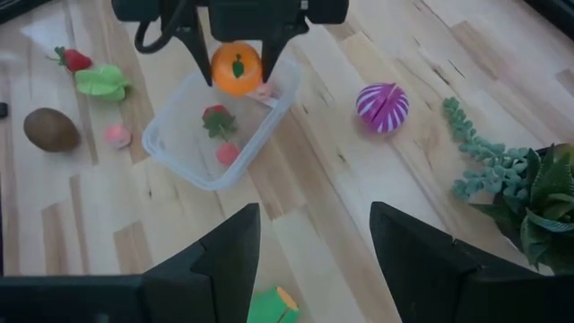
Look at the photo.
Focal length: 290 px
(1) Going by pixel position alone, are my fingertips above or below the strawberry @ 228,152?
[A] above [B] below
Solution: B
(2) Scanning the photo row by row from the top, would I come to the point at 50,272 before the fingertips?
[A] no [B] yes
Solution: A
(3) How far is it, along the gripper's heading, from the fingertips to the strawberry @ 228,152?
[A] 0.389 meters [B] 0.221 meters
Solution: B
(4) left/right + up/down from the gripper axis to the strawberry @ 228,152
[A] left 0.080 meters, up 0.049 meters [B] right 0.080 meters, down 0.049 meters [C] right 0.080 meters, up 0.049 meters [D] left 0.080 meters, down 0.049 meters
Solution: D
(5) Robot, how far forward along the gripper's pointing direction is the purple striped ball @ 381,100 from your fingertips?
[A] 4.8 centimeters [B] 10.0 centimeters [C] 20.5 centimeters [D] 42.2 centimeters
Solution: C
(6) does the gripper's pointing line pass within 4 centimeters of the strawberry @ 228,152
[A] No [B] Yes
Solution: A
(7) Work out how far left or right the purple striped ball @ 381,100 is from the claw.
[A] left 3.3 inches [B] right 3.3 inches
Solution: B
